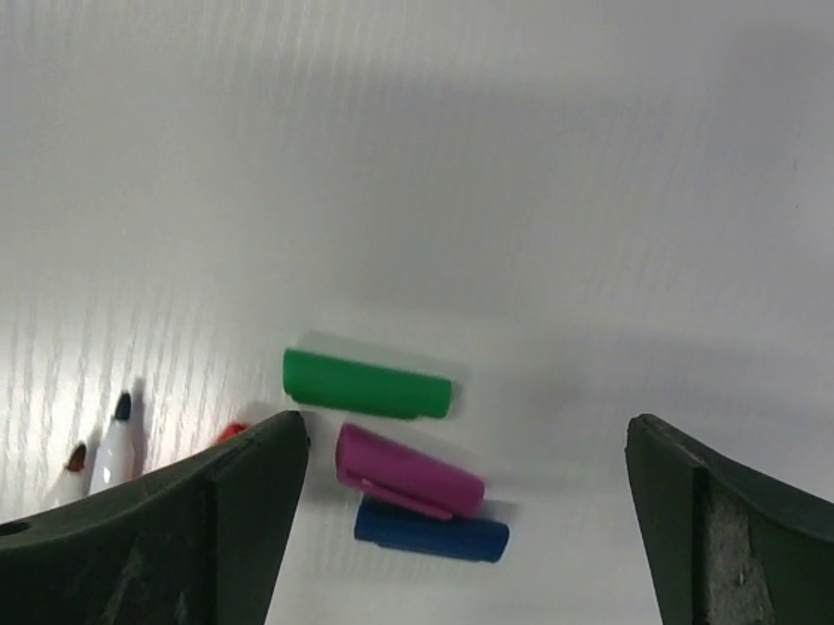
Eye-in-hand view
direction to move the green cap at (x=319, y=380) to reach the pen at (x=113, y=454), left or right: left
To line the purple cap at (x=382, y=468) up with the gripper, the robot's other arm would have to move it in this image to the right.
